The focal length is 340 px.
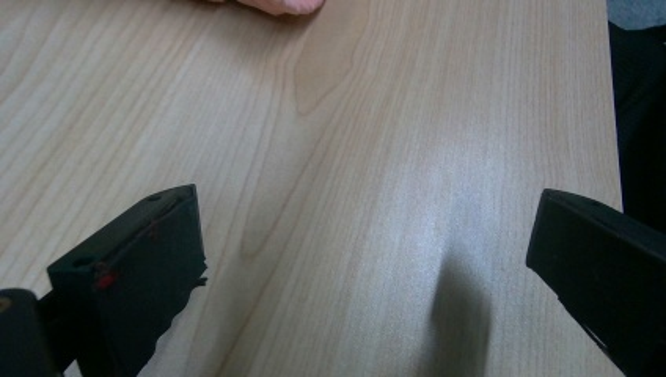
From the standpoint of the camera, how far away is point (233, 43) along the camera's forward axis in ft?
0.483

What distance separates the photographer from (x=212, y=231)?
0.370 ft

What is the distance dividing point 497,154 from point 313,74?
0.265 feet

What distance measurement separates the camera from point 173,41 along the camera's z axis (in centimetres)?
14.6

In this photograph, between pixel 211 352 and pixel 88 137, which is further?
pixel 88 137

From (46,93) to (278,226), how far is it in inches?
4.18

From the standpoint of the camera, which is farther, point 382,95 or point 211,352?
point 382,95

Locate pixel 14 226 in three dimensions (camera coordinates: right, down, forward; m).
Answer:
(-0.103, 0.012, 0.109)

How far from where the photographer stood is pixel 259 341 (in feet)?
0.329

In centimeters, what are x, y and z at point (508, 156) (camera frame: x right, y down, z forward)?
(6.8, -1.3, 13.3)

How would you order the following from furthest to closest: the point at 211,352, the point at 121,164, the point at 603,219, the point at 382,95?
the point at 382,95
the point at 121,164
the point at 211,352
the point at 603,219

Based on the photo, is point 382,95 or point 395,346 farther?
point 382,95

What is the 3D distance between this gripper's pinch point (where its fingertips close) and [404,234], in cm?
1.7

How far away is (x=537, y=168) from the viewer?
0.430 feet

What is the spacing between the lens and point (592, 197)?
12.8 cm

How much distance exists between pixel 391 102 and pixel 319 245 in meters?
0.067

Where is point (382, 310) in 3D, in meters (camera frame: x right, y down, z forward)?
(0.015, 0.038, 0.106)

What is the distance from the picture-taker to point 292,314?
0.341ft

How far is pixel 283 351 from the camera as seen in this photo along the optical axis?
100 mm

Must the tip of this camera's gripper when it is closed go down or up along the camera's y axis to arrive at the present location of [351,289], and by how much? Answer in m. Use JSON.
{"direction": "down", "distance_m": 0.025}

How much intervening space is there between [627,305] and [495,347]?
4.9cm

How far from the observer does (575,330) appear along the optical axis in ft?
0.353

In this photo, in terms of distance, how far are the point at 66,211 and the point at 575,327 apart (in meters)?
0.170

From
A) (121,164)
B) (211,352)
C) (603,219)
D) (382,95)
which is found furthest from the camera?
(382,95)

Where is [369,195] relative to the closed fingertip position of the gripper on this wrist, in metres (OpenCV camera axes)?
(0.004, -0.005, 0.008)

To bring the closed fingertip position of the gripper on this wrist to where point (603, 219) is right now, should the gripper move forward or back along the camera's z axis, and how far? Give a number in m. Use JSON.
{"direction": "back", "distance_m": 0.043}

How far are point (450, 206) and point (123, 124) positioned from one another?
0.124m
